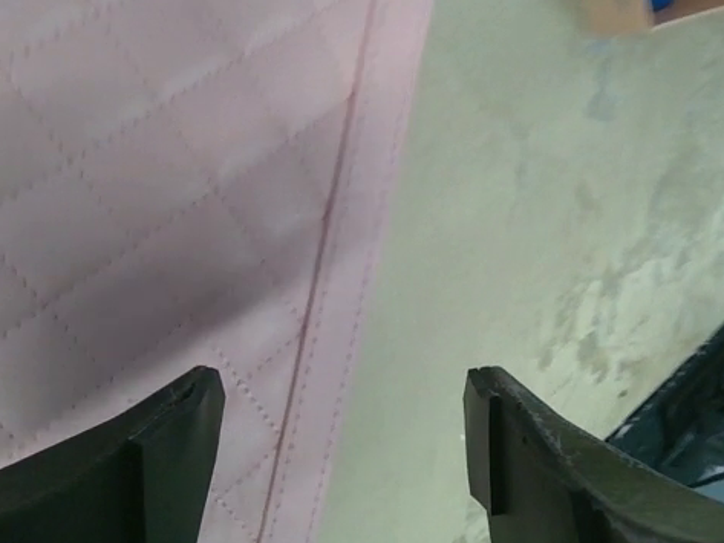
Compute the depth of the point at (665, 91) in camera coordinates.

45.9 cm

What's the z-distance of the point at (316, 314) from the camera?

23.3 cm

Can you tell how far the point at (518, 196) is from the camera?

39.2 cm

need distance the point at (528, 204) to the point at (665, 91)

15.7 cm

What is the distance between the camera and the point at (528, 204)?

39.8 cm

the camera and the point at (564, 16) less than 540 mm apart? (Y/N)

Y

